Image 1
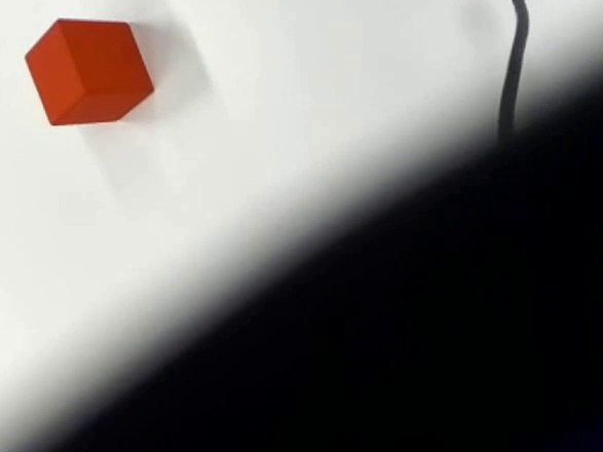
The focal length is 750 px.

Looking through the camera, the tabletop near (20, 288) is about 0.684 meters away.
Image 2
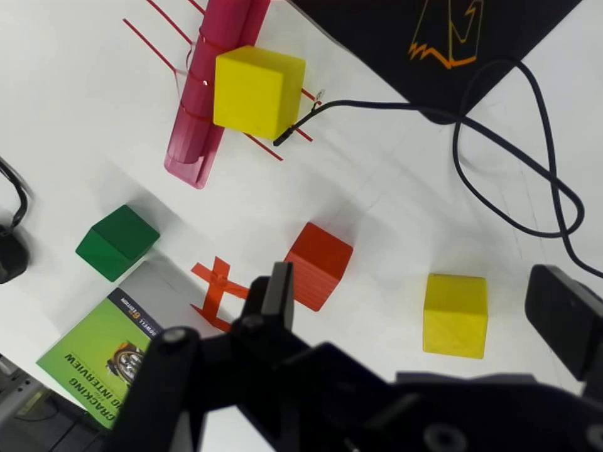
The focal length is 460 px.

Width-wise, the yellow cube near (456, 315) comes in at 0.051 meters.
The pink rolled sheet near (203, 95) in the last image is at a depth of 0.369 meters.
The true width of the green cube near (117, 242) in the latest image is 0.072 meters.
